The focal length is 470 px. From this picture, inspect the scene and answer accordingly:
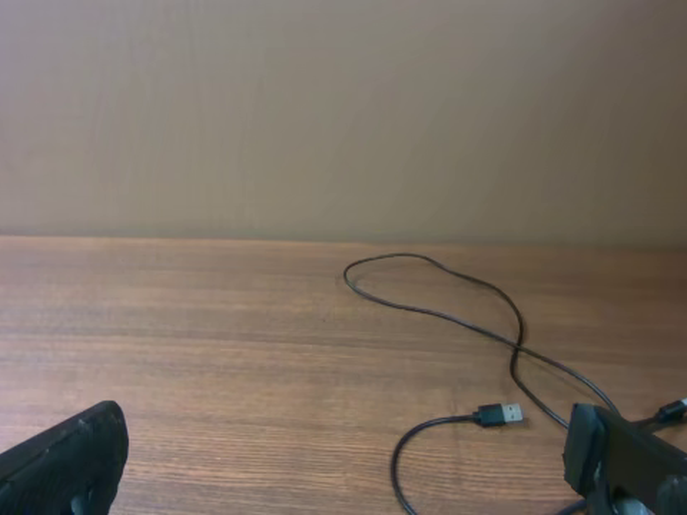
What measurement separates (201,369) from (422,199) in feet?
1.188

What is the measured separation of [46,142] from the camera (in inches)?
24.23

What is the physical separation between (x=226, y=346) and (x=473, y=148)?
0.384m

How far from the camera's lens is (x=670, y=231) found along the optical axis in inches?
24.17

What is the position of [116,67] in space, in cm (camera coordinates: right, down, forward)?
(-27.7, -23.3, 57.0)

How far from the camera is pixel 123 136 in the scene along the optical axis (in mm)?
607

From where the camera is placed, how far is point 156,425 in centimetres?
34.1

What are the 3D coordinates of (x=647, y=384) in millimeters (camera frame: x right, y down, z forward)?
(251, 105, 375)

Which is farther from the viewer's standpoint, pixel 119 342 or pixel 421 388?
pixel 119 342

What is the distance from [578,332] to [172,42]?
0.553 metres

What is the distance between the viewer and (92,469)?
8.3 centimetres

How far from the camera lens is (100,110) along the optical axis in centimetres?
59.4

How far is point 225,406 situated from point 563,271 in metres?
0.419

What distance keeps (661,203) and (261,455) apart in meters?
0.592

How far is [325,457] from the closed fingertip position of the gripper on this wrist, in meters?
0.241

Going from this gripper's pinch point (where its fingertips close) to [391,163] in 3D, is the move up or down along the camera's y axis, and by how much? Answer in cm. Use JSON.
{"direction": "up", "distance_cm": 15.6}

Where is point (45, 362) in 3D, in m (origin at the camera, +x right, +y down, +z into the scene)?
(-0.259, 0.092, 0.407)

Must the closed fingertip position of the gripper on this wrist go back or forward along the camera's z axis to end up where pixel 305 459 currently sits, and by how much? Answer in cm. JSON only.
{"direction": "forward", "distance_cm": 21.7}

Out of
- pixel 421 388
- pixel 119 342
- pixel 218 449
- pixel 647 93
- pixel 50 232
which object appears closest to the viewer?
pixel 218 449

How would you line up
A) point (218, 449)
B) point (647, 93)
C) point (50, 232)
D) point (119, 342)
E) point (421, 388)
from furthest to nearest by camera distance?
point (50, 232), point (647, 93), point (119, 342), point (421, 388), point (218, 449)

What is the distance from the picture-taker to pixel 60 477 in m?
0.075

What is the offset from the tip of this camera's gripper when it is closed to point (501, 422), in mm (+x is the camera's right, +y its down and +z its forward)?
(113, 85, 238)

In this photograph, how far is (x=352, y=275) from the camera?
0.549 meters

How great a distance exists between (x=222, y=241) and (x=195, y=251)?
41mm

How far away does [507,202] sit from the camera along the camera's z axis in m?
0.613

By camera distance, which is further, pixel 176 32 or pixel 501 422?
pixel 176 32

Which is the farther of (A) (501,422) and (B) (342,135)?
(B) (342,135)
